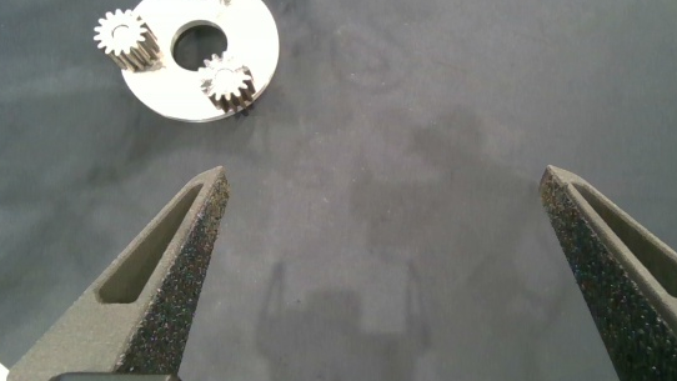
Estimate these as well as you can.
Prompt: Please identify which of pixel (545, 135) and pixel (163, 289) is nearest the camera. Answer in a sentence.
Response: Looking at pixel (545, 135) and pixel (163, 289), the camera sits closer to pixel (163, 289).

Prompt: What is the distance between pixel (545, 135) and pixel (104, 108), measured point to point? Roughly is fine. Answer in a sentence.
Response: From pixel (545, 135) to pixel (104, 108) it is 39 cm.

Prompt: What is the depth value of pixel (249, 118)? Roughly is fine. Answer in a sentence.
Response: Looking through the camera, pixel (249, 118) is about 35 cm away.

